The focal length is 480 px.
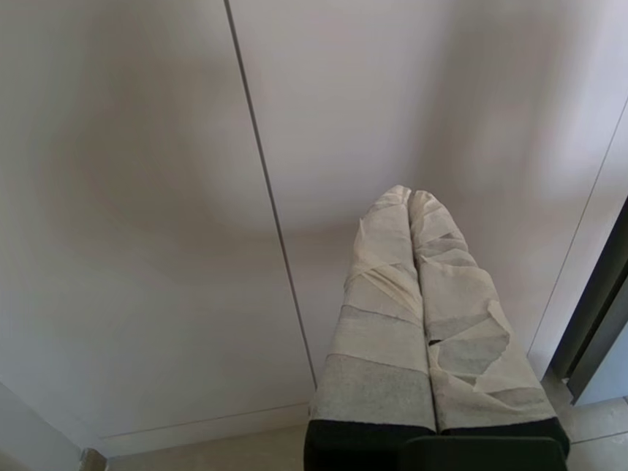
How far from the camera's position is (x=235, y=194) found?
1.950 ft

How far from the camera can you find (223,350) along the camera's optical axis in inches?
32.83

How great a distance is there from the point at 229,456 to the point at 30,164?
2.627 ft

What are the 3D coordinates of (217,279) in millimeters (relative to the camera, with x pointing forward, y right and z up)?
(701, -135, -63)

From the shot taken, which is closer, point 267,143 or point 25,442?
point 267,143

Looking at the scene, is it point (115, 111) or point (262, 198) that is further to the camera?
point (262, 198)

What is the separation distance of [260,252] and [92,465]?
700 mm

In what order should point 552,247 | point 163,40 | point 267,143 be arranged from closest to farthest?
point 163,40, point 267,143, point 552,247

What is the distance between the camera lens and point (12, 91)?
47.4 centimetres

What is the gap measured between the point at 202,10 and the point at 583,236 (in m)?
0.66

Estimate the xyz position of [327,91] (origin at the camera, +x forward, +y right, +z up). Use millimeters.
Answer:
(509, 16, 154)

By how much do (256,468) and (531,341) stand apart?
0.66 m

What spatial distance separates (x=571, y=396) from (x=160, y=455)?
95.7 cm

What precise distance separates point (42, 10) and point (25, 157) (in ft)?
0.53

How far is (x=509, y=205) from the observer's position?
667 mm

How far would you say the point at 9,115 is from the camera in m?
0.49

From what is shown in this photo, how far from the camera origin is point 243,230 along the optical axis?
0.64m

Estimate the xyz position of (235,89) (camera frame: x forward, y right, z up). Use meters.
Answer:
(0.497, -0.079, 0.149)

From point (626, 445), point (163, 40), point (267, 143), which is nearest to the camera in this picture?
point (163, 40)

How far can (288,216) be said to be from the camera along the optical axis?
0.63 metres

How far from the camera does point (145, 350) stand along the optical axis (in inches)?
31.57

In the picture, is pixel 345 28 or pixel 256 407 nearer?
pixel 345 28

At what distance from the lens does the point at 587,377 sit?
0.96 meters
